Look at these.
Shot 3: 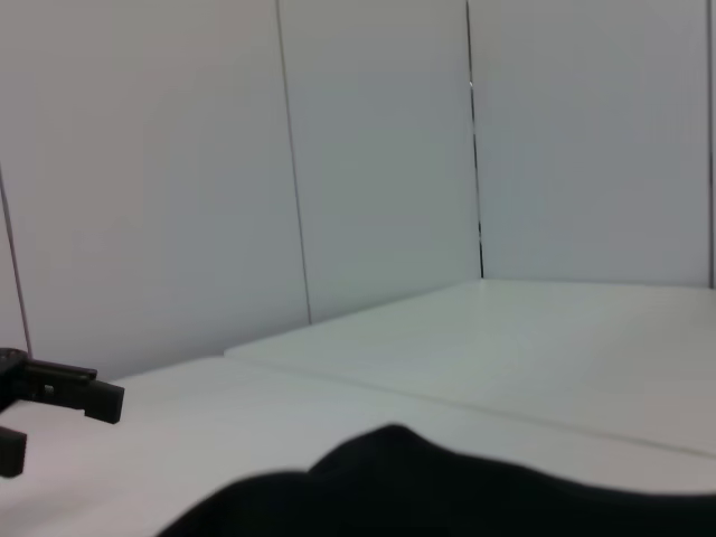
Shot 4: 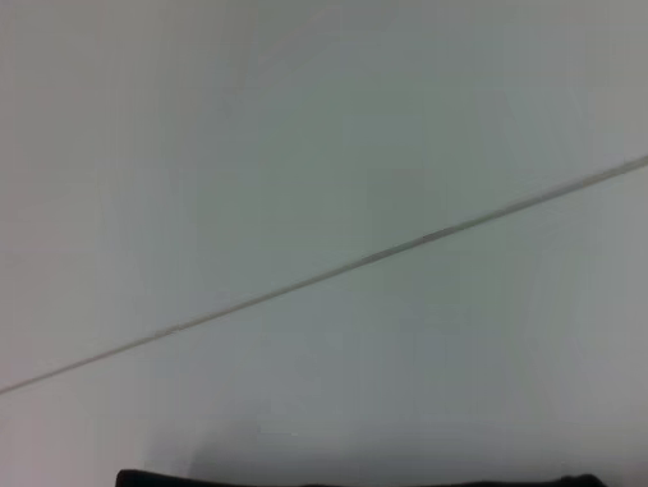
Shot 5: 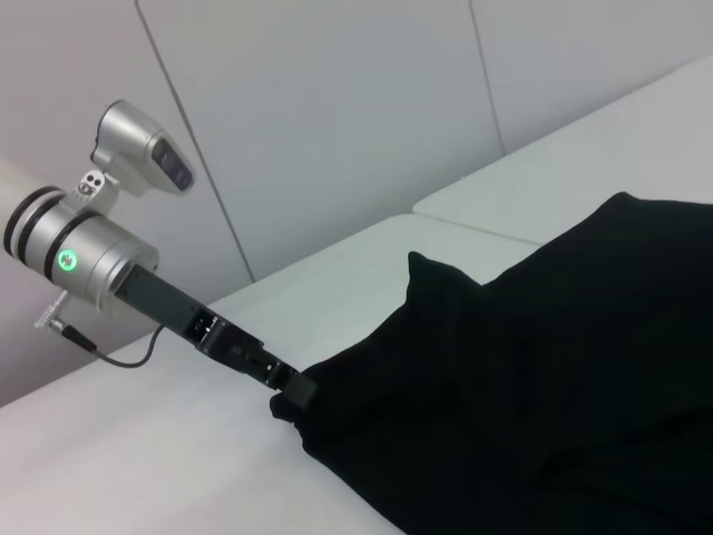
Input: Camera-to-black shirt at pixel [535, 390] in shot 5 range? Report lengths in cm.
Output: The black shirt at pixel [535, 390] in shot 5 sits about 43.3 cm away.
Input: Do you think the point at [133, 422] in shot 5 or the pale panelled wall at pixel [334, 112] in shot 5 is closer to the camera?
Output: The point at [133, 422] in shot 5 is the nearer one.
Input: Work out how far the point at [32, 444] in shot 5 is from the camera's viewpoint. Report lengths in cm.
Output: The point at [32, 444] in shot 5 sits about 58.9 cm away.
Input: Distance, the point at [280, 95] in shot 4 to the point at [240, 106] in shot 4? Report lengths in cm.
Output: They're about 3.5 cm apart.
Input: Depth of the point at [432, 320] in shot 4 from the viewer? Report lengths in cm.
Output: About 31.8 cm from the camera.
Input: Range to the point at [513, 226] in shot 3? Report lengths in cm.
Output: Looks like 119.9 cm.
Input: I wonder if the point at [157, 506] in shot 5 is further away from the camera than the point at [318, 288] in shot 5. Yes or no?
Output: no
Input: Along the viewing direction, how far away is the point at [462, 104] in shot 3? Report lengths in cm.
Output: I'd say 121.5 cm.
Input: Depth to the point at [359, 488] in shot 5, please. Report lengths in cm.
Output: Somewhere near 40.0 cm.
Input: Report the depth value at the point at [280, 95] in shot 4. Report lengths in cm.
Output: Looks like 46.4 cm.
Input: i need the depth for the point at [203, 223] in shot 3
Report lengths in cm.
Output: The point at [203, 223] in shot 3 sits about 91.3 cm away.
